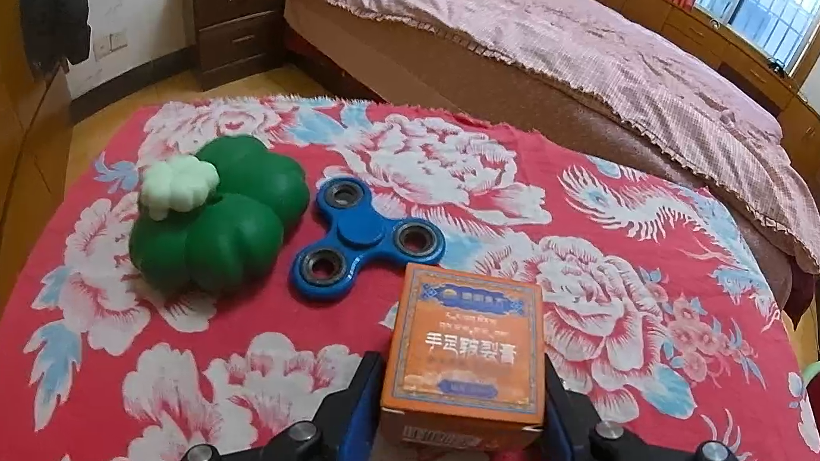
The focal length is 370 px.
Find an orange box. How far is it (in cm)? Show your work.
Position in the image: (465, 354)
Opposite edges: (390, 350), (543, 368)
Apparent size = sqrt((543 - 390)^2 + (368 - 350)^2) = 154 px
Actual size ≈ 4.2 cm
Distance = focal length * actual size / apparent size = 370 * 4.2 / 154 = 10.1 cm
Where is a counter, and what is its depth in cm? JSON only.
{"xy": [167, 408], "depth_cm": 9.9}
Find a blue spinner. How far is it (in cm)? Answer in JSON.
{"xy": [370, 244], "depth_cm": 15.9}
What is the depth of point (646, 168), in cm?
60.1
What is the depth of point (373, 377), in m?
0.100
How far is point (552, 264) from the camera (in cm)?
19.2
